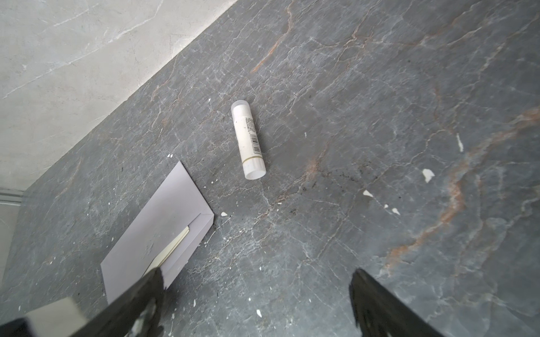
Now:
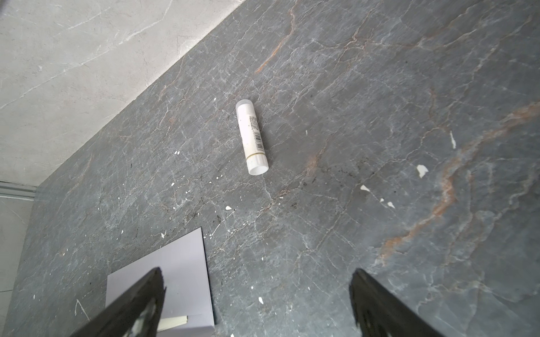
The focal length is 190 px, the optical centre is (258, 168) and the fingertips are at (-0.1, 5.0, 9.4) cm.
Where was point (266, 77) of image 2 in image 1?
[263, 77]
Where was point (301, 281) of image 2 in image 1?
[301, 293]
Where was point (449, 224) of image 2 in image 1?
[458, 232]
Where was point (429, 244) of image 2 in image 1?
[437, 253]
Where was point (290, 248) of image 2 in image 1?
[289, 257]
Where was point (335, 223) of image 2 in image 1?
[337, 231]
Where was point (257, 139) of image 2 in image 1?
[253, 142]
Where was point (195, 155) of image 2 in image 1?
[189, 158]
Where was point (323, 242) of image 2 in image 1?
[324, 251]
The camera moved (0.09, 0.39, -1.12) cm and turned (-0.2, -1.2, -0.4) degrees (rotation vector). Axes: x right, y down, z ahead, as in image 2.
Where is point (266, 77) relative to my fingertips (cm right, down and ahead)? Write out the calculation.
Same point in image 1: (263, 77)
Lens distortion: small
Without the rotation = (263, 77) rotated by (0.2, 1.2, 0.4) degrees = (268, 76)
Shift in x = 268 − 266 = 2 px, too small to triangulate
Depth by eye ≈ 28.0 cm
Right of the camera ≈ 1.2 cm
Down from the camera ≈ -12.6 cm
From the fingertips = (right, down, depth) − fingertips = (1.2, -12.6, 28.0) − (-0.1, 5.0, 9.4) = (1.3, -17.6, 18.6) cm
Would the fingertips close on that exact spot? no
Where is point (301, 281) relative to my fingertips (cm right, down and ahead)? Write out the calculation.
Same point in image 1: (301, 293)
Lens distortion: small
Without the rotation = (301, 293) rotated by (0.2, 1.2, 0.4) degrees = (304, 293)
Shift in y = 293 − 281 = 12 px
Pixels from centre = 293 − 168 = 125 px
Depth = (focal length × move down − pixels from centre × move ahead) ÷ shift = (190 × 0.39 − 125 × (-1.12)) ÷ 12 = (74.1 − (-140)) ÷ 12 = 214.1 ÷ 12 = 17.8 cm
Right of the camera ≈ 4.0 cm
Down from the camera ≈ 10.0 cm
From the fingertips = (right, down, depth) − fingertips = (4.0, 10.0, 17.8) − (-0.1, 5.0, 9.4) = (4.1, 5.0, 8.4) cm
Would the fingertips close on that exact spot? no
